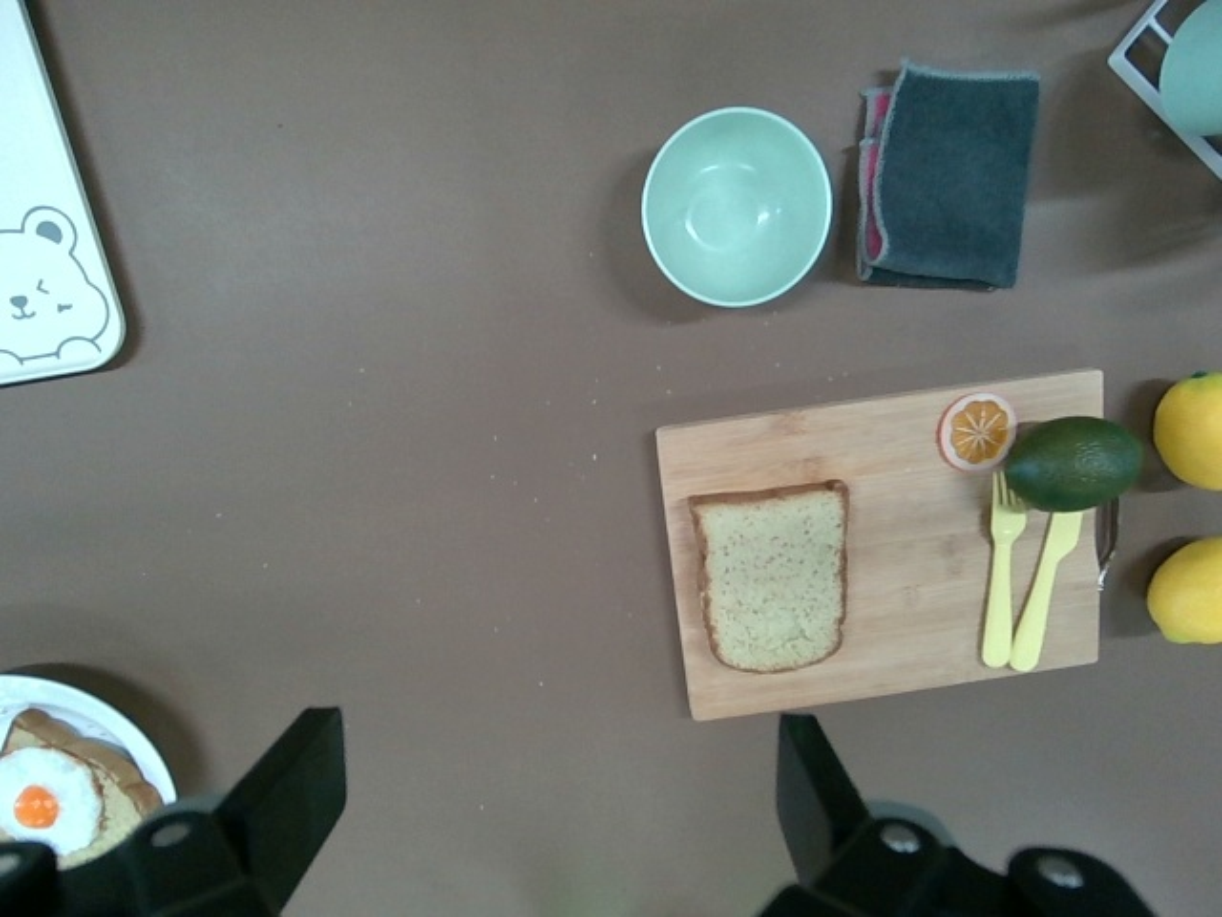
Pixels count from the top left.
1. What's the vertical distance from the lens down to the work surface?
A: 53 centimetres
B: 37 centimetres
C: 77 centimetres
A: 53 centimetres
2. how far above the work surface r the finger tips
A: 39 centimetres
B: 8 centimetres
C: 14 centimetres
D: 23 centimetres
A: 39 centimetres
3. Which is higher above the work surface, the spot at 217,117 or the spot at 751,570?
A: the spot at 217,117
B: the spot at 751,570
B: the spot at 751,570
